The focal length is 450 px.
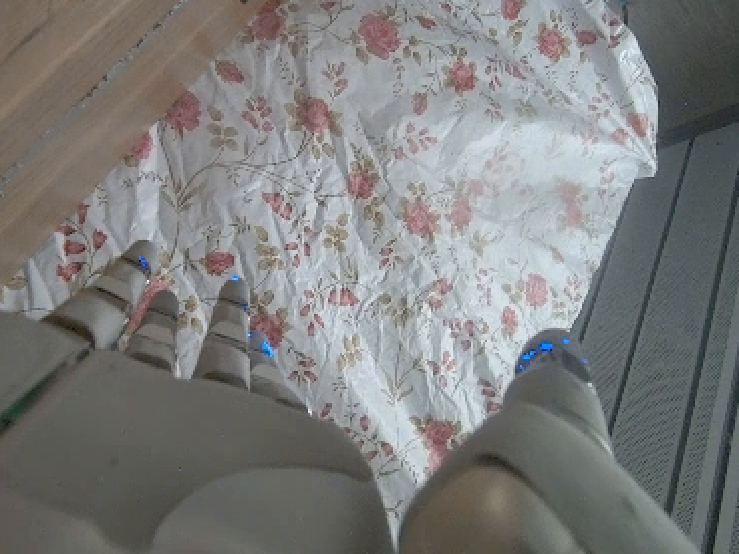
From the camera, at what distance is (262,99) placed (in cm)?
68.5

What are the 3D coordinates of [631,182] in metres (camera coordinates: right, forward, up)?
(0.591, 1.177, 0.204)

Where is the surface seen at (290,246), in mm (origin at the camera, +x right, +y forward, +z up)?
(-127, 687, 43)

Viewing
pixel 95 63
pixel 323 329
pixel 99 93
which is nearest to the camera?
pixel 95 63

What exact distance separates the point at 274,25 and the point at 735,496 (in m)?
1.513

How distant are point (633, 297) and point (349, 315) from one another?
1527mm

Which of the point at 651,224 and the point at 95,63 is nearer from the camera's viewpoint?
the point at 95,63

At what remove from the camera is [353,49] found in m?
0.772

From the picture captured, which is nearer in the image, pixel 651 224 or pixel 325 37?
pixel 325 37

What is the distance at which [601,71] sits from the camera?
1.126 meters

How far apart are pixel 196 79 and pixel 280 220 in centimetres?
23.2

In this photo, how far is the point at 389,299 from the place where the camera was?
77.6cm

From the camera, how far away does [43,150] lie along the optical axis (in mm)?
308

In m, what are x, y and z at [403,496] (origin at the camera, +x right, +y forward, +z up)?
(0.048, 0.760, -0.334)

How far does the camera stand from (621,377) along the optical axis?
67.77 inches

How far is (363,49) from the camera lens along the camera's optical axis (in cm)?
78.1

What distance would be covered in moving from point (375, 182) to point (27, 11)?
0.602 metres

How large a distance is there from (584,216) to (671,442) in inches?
31.66

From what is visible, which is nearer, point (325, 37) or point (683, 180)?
point (325, 37)

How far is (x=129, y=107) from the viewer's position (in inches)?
17.07

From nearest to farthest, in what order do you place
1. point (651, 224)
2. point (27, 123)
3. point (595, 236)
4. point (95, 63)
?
point (27, 123)
point (95, 63)
point (595, 236)
point (651, 224)

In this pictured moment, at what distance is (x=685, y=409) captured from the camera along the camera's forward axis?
1530mm

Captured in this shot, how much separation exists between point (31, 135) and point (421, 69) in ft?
2.270
